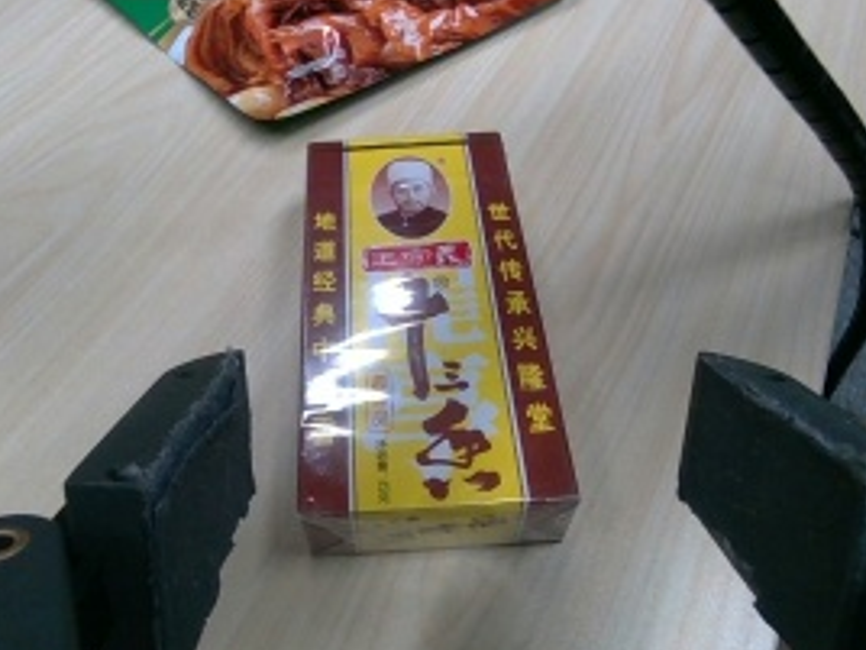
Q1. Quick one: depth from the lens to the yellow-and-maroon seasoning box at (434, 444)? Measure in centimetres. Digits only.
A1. 15.2

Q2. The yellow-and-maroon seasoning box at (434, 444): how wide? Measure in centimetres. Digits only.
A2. 5.7

